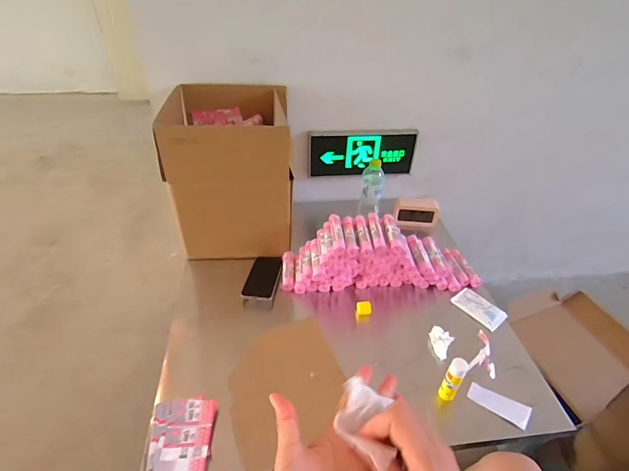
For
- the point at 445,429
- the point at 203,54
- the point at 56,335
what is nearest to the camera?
the point at 445,429

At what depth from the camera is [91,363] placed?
1.315 m

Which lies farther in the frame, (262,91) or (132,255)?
(132,255)

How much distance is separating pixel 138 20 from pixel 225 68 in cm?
23.7

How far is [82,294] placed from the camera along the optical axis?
5.133 ft

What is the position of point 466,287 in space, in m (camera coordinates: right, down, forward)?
(0.419, 0.142, 1.003)

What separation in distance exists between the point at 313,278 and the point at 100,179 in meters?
2.192

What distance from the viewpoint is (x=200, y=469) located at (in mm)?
606

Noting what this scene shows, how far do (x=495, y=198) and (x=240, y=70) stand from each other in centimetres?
159.9

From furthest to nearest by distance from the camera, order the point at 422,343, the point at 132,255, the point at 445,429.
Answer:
the point at 132,255 > the point at 422,343 > the point at 445,429

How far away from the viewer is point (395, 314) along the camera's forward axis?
1.026 m

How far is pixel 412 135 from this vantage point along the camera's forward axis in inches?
45.61

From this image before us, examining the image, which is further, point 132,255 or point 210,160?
point 132,255

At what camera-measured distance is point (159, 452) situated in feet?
2.071

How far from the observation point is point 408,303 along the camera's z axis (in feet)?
3.323

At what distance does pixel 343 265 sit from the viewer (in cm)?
89.3

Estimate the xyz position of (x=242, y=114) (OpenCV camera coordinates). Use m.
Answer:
(-0.207, -0.352, 1.055)

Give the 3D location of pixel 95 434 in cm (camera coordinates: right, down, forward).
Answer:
(-65.9, 59.7, 109.4)

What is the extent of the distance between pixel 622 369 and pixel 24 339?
2231 mm

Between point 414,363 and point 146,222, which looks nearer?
point 414,363

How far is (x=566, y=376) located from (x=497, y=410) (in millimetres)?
976

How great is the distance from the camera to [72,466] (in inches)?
40.43

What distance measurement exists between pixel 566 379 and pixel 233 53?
66.27 inches
